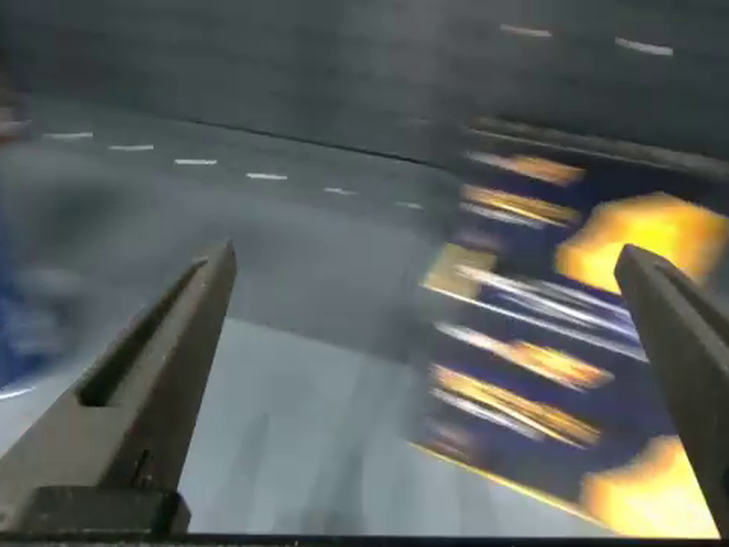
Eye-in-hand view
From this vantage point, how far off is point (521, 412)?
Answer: 21.8 centimetres
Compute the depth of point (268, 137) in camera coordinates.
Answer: 44.3 centimetres
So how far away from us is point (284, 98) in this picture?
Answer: 41.4 centimetres
